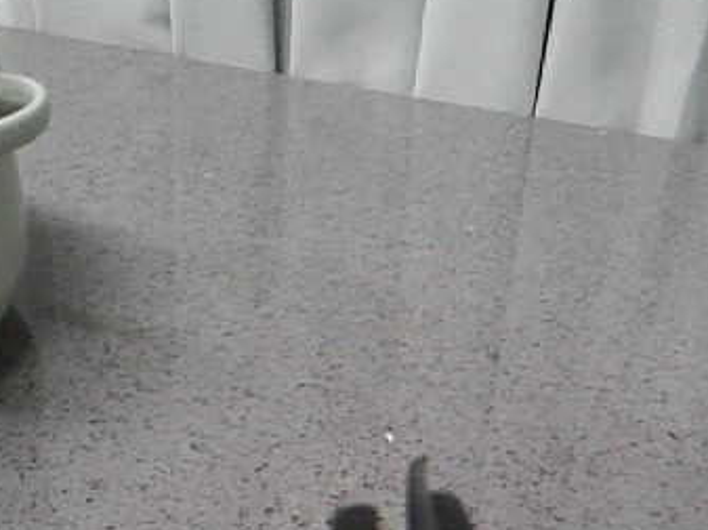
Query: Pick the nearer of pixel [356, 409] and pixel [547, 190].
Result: pixel [356, 409]
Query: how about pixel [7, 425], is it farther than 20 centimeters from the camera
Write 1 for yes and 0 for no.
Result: 1
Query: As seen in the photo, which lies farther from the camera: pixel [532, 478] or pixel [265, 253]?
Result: pixel [265, 253]
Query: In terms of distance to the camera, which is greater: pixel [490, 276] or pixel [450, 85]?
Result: pixel [450, 85]
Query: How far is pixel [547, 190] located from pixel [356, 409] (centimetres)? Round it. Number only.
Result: 26
